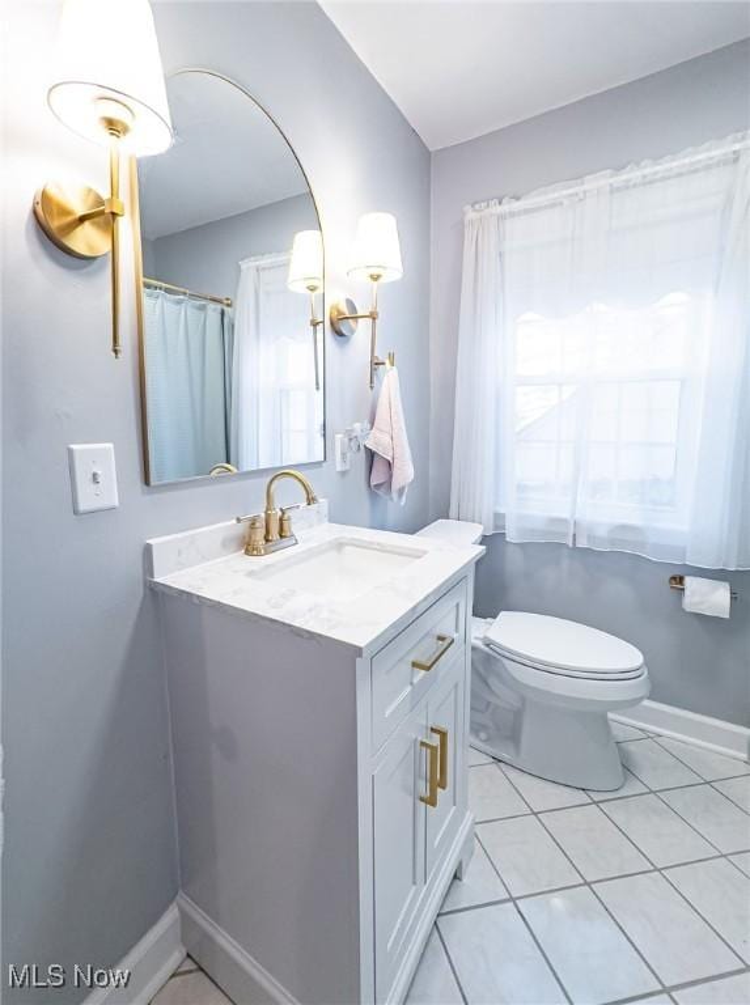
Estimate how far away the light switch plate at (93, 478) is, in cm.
83.2
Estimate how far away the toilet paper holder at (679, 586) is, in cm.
175.4
